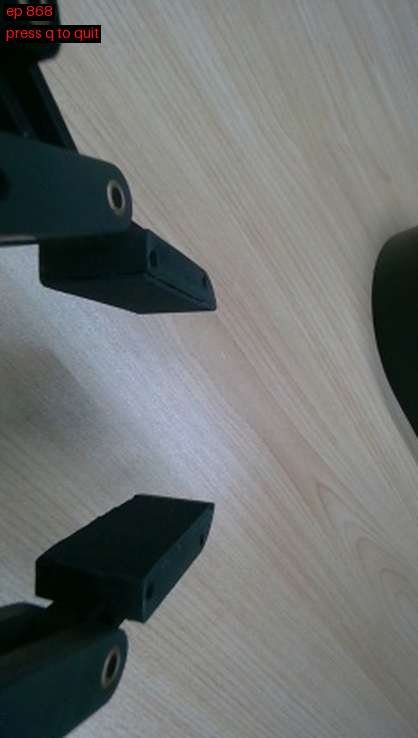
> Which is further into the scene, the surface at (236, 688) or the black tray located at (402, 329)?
black tray located at (402, 329)
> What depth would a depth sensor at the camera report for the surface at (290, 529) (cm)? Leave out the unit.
17.9
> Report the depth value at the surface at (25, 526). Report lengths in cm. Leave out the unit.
11.2
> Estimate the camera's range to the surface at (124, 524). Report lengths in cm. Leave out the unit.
8.7
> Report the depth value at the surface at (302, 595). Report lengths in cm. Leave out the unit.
17.9
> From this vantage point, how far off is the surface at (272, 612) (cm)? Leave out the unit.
16.6
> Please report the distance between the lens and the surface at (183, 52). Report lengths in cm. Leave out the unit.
17.2
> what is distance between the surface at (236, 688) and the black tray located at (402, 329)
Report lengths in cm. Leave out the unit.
20.0
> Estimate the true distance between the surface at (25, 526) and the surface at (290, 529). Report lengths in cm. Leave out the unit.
11.6
